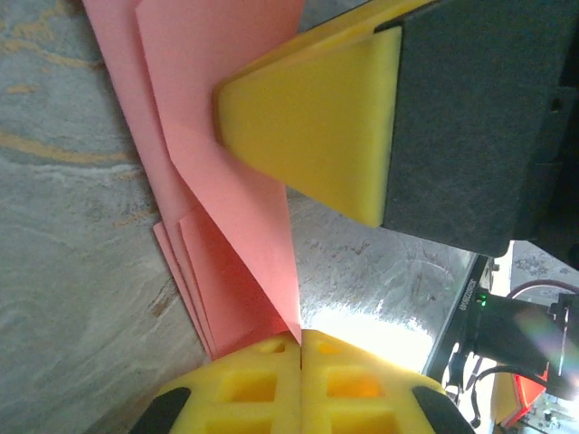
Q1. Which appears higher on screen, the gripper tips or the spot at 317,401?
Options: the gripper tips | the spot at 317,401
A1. the gripper tips

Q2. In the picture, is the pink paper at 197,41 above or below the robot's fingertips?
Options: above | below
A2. above

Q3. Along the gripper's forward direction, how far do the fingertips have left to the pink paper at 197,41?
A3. 16 mm.

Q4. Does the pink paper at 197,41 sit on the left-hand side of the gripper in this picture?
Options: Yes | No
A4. Yes

